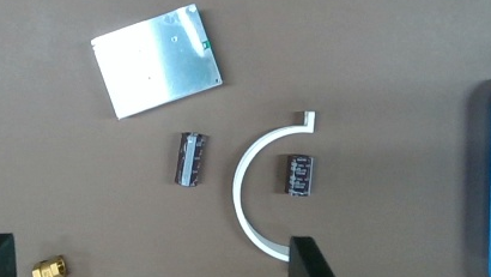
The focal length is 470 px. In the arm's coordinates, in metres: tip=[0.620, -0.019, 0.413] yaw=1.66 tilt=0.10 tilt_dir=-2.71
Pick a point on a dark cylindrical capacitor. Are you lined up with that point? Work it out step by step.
Dark cylindrical capacitor: at (192, 143)
Spot straight below the gripper: (184, 140)
Offset right in the image ≈ 0.009 m
Offset up in the image ≈ -0.004 m
Image right, in the arm's axes = (cos(yaw), sin(yaw)) = (cos(1.66), sin(1.66)) = (-0.089, 0.996)
Image up, in the arm's axes = (-sin(yaw), cos(yaw)) = (-0.996, -0.089)
Move = offset right × image right + offset up × image up = 0.009 × (-0.089, 0.996) + (-0.004) × (-0.996, -0.089) = (0.003, 0.009) m
Target = tip + move = (0.620, -0.019) + (0.003, 0.009) = (0.623, -0.010) m
Length of the move = √(0.003² + 0.009²) = 0.009 m
Lined up (within 0.02 m)? 0.009 < 0.02, so yes
